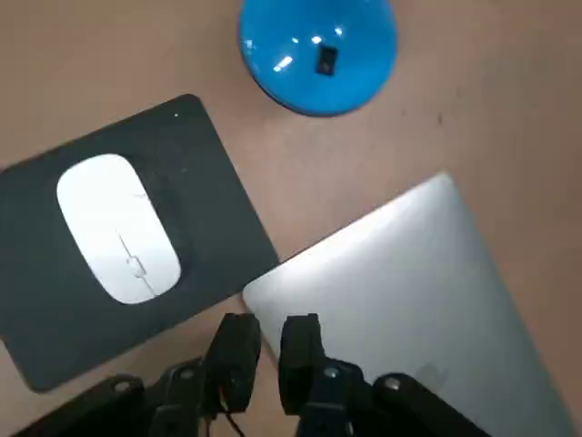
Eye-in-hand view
Need depth of the spot at (x=525, y=89) from the camera.
Answer: About 34.1 centimetres.
The spot at (x=487, y=91) — depth?
Answer: I'd estimate 33.4 centimetres.
Please tell me the depth of the spot at (x=46, y=177) as seen from the camera.
Answer: That's 26.4 centimetres.
distance from camera to the spot at (x=429, y=213)?
Answer: Estimated at 31.5 centimetres.
Find the depth of the spot at (x=462, y=400).
Answer: Roughly 31.4 centimetres from the viewpoint.
